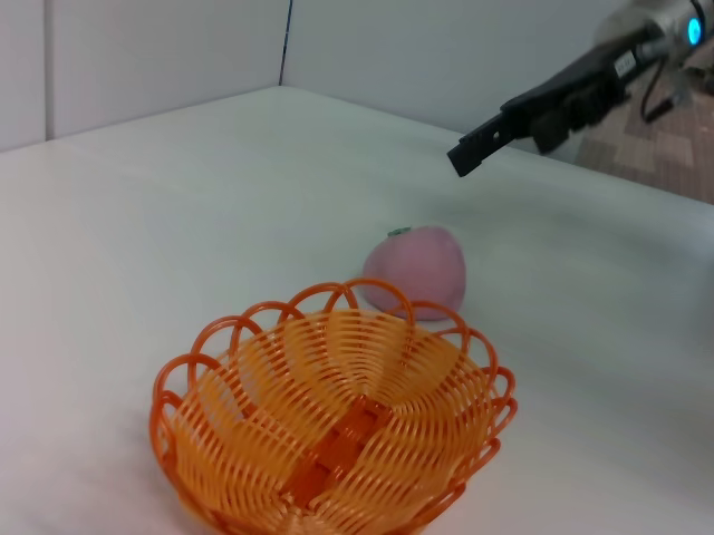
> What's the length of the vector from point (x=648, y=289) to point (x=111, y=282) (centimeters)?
35.6 cm
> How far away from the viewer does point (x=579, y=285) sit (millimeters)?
467 mm
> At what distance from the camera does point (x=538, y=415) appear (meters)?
0.328 m
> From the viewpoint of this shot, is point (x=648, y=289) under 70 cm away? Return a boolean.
True
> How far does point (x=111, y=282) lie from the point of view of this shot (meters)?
0.369 m
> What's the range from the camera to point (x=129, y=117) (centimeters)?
60.4 cm
